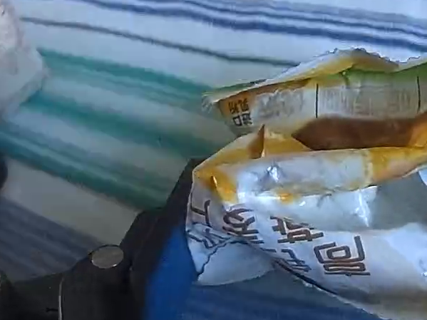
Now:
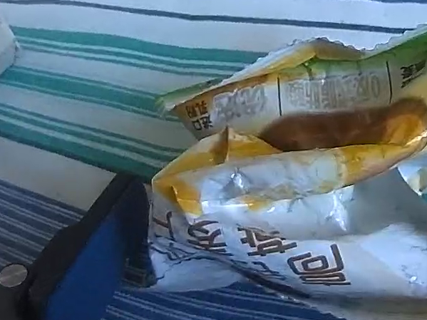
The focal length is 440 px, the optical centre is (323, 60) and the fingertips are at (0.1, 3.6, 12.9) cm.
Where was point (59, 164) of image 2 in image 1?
[87, 198]
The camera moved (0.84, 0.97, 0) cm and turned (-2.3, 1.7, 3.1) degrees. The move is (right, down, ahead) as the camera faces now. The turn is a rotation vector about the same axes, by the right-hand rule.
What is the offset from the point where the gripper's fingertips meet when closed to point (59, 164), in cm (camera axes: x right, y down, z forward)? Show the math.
Match in image 1: (87, 198)
Lens distortion: too large to triangulate
Estimated depth: about 11.4 cm
Right of the camera: about -8.1 cm
Down from the camera: about 3.2 cm
From the fingertips = (right, down, depth) - fingertips = (-8.1, 3.2, 11.4) - (0.1, 3.6, 12.9) = (-8.2, -0.4, -1.5) cm
Between the fingers? no
